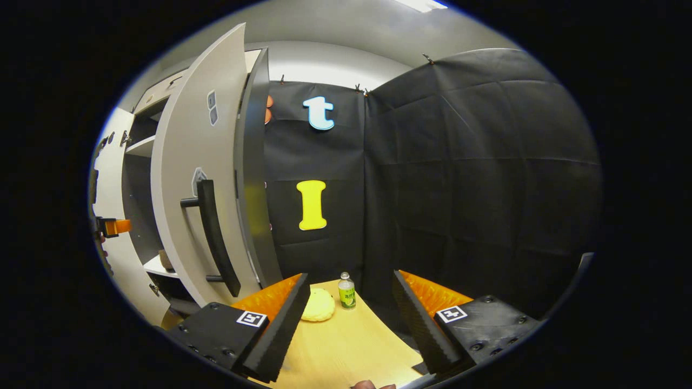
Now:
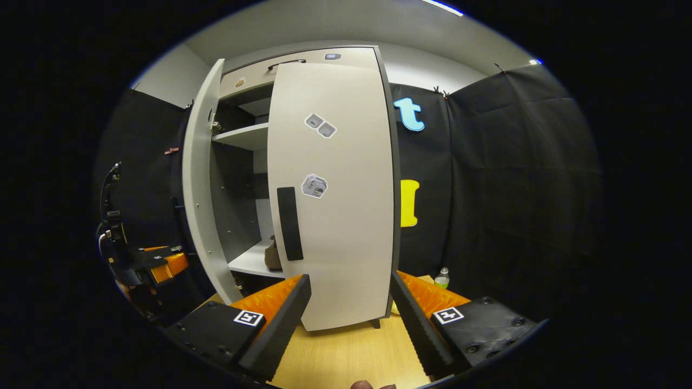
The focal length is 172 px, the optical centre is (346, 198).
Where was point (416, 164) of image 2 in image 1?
[322, 164]
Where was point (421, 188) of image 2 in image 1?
[328, 189]
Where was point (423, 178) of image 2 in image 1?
[330, 178]
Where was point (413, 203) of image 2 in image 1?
[319, 204]
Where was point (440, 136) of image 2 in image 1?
[353, 134]
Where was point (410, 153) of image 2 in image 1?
[314, 152]
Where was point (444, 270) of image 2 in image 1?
[344, 275]
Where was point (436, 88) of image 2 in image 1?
[356, 86]
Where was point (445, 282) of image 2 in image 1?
[349, 287]
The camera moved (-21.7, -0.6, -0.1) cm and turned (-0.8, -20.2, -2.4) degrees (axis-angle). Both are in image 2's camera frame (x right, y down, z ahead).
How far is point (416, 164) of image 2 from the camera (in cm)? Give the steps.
Same point in image 1: (322, 164)
Lens distortion: too large to triangulate
Depth by eye ≈ 100.5 cm
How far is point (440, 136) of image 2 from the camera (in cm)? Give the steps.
Same point in image 1: (353, 134)
Lens distortion: too large to triangulate
Depth by eye ≈ 99.4 cm
